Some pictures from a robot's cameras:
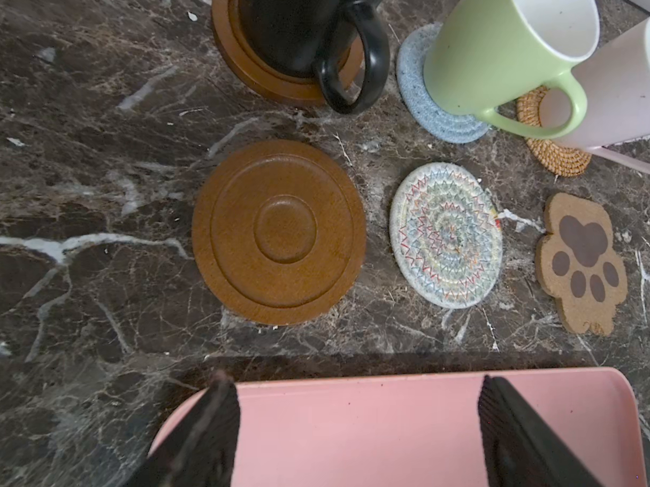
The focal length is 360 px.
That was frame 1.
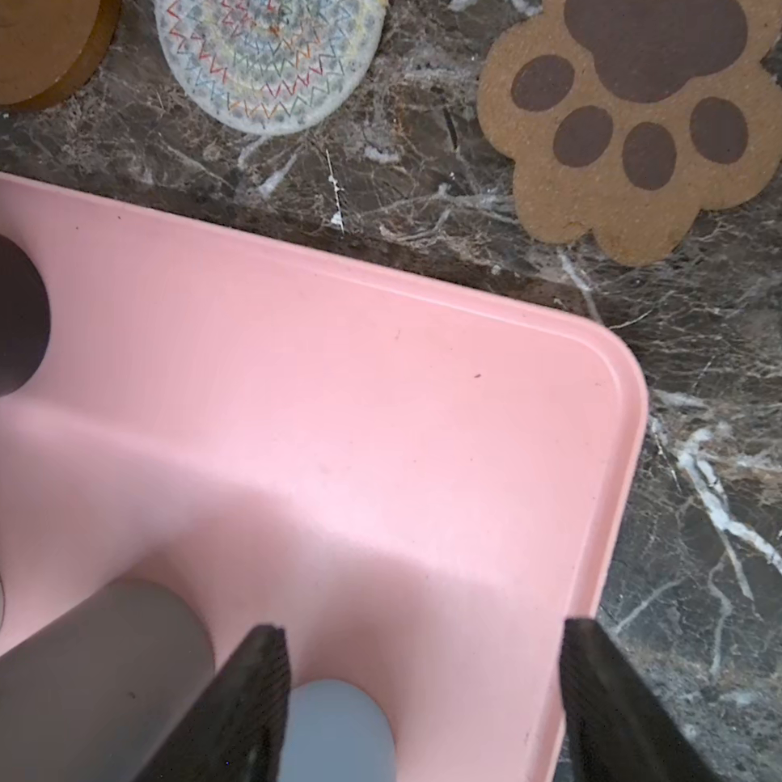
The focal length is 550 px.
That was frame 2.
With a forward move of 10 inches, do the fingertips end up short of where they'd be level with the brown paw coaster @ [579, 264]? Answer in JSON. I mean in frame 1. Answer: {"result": false}
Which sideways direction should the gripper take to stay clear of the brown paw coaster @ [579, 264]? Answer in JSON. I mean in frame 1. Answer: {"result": "left"}
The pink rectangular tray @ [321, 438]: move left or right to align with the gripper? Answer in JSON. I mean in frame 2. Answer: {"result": "right"}
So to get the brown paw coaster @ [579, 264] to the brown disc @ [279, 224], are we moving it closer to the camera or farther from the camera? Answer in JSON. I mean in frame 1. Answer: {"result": "closer"}
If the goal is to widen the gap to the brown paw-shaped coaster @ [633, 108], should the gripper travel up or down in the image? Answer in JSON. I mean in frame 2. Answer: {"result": "down"}
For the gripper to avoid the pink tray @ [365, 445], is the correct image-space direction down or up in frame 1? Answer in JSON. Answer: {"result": "up"}
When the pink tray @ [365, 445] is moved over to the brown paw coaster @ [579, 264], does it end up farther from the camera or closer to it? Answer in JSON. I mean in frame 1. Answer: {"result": "farther"}
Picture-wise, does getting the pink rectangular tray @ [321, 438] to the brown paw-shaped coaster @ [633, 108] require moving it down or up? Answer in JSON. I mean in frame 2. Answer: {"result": "up"}
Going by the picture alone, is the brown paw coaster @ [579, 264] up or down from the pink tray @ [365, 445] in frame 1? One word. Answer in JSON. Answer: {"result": "up"}
